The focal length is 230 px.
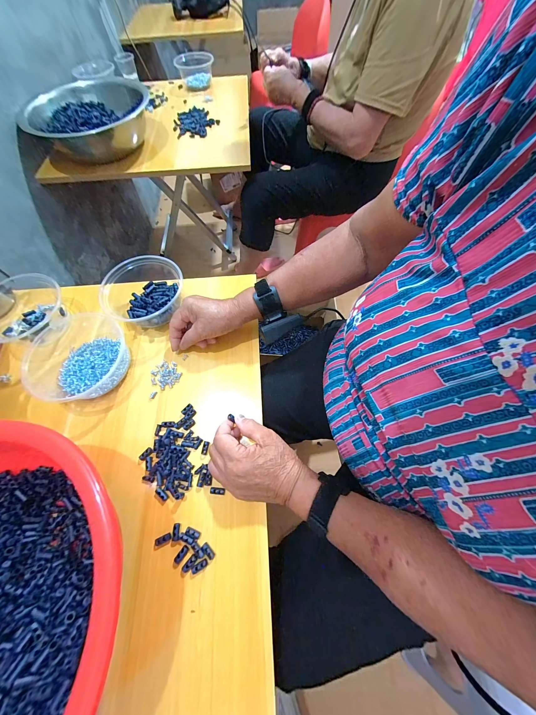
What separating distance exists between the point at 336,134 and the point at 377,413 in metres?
0.76

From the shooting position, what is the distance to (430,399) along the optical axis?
179 millimetres

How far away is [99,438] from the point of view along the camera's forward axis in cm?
34.8

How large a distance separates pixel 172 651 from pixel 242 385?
310mm

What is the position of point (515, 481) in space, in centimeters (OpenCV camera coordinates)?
(14.6, 7.3, 13.8)

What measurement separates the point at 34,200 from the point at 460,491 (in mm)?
1029

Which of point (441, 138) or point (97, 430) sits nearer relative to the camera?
point (441, 138)

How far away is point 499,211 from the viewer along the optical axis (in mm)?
143

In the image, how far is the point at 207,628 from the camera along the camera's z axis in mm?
263

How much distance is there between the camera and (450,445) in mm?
169

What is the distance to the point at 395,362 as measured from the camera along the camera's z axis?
0.20 meters

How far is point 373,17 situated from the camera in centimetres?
51.7

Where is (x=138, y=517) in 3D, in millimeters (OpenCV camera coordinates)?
(-170, 209, 306)

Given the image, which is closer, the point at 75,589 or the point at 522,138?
the point at 522,138

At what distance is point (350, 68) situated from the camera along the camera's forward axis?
0.60 m

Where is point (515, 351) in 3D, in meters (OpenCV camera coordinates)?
(0.145, -0.004, 0.137)

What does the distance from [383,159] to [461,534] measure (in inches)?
36.79

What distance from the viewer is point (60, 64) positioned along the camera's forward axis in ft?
2.33

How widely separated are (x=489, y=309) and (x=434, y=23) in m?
0.74

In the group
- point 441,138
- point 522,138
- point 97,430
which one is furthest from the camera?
point 97,430

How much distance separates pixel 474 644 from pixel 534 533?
0.364 feet

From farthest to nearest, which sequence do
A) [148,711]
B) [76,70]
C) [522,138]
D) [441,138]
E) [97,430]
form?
[76,70] > [97,430] > [148,711] > [441,138] > [522,138]

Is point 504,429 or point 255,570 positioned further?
point 255,570
